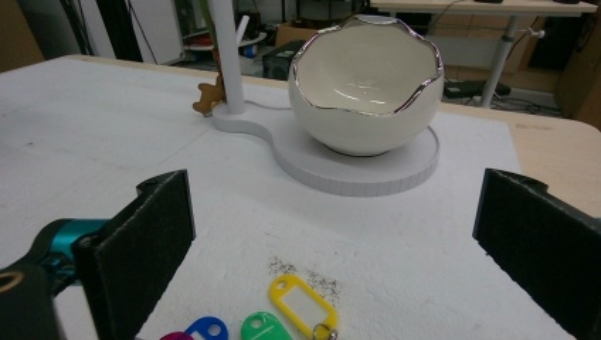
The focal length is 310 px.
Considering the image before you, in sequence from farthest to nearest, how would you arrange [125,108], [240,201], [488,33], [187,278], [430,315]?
[488,33] > [125,108] > [240,201] > [187,278] > [430,315]

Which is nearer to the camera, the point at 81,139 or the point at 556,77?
the point at 81,139

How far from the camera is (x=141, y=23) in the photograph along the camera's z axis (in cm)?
213.7

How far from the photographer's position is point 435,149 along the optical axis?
297mm

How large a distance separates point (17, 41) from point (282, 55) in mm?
1374

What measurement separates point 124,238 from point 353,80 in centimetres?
29.9

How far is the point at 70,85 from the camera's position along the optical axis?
486 millimetres

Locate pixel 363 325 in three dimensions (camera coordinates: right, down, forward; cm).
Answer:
(3.5, 8.7, 17.1)

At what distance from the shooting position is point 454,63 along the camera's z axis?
2.13m

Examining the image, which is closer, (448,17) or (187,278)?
(187,278)

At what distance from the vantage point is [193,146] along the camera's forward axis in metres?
0.33

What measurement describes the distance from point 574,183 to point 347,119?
222 millimetres

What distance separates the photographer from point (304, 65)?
11.47 inches

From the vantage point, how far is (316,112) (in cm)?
24.6

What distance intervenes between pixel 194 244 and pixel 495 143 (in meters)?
0.31

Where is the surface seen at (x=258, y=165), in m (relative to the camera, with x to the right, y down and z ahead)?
(-0.040, -0.004, 0.300)

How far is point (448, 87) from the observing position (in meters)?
2.01

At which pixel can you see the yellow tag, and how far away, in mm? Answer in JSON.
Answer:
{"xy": [302, 303], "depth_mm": 180}
